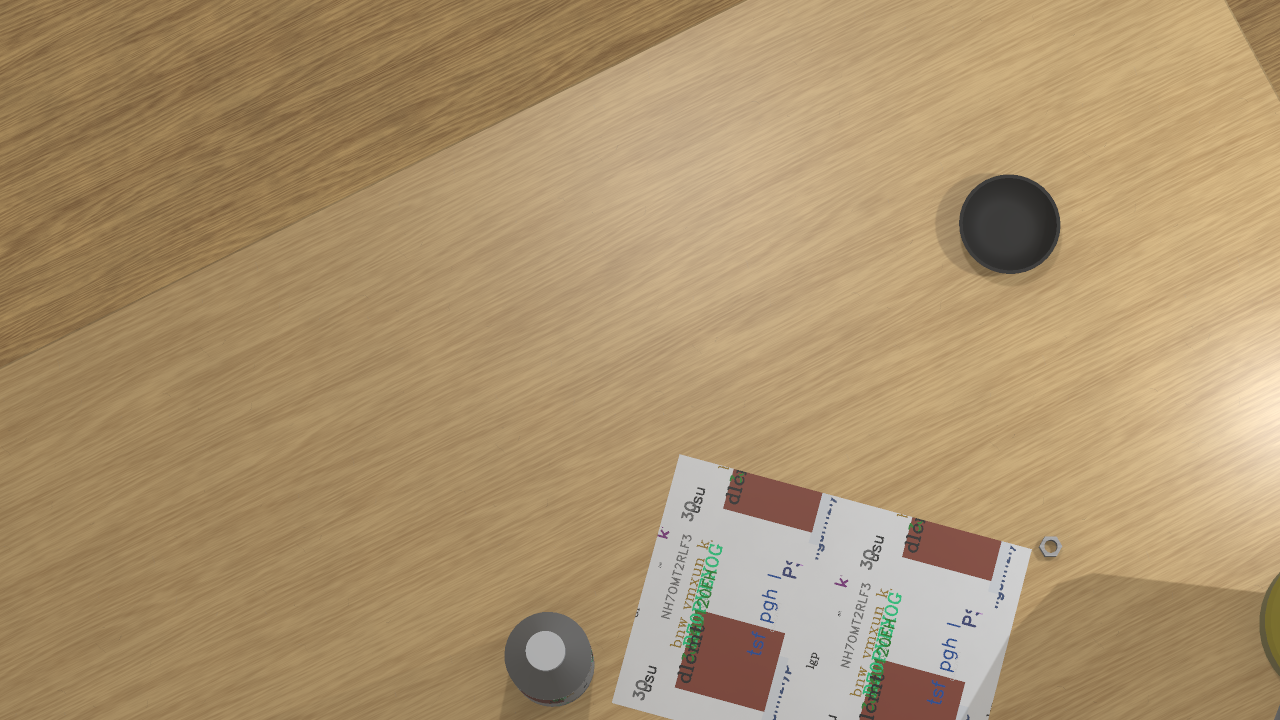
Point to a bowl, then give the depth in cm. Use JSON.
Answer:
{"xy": [1009, 224], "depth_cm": 280.8}

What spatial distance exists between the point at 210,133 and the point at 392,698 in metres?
1.023

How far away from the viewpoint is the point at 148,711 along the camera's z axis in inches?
108.53

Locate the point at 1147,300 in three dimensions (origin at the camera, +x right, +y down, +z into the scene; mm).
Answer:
(418, -49, 2801)

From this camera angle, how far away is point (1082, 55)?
2833 mm

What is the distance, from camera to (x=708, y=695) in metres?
2.755

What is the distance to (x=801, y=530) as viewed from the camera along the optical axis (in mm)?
2775

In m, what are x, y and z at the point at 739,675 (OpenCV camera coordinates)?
(0.081, 0.255, 2.757)

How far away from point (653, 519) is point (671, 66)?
1.243 ft

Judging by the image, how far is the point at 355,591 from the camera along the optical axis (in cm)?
277.0

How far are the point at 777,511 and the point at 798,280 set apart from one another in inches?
7.57

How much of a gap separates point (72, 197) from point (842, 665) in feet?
3.962

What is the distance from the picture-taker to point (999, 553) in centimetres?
277.1

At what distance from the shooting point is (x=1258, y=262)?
2.806 m

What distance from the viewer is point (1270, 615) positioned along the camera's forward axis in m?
2.727
